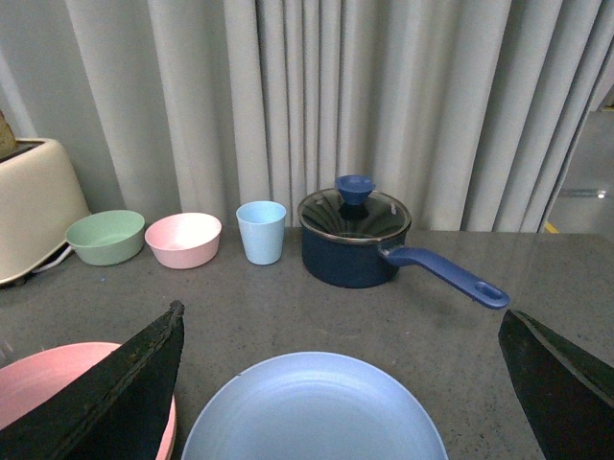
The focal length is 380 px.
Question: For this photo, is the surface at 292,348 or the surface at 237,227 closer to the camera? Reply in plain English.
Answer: Going with the surface at 292,348.

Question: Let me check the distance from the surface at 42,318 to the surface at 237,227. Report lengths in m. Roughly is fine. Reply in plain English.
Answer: Just about 0.33m.

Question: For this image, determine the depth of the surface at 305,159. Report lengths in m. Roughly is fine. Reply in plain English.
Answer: Close to 0.65m.

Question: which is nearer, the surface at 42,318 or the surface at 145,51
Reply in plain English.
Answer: It's the surface at 42,318.

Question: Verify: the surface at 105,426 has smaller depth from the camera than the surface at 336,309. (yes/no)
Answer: yes

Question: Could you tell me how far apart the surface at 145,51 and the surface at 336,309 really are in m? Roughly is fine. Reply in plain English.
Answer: Around 0.49m, point to point.

